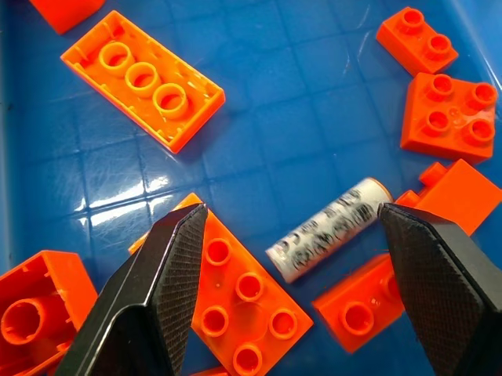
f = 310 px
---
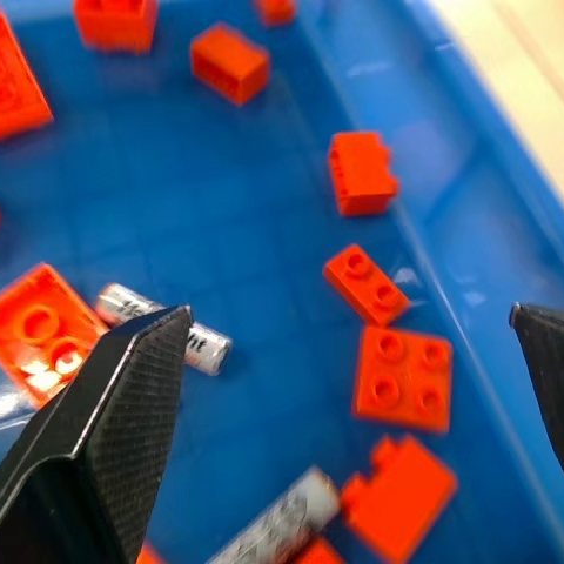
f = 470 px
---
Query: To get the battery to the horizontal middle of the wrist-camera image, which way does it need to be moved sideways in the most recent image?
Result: Right
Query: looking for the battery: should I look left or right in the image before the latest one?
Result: Right
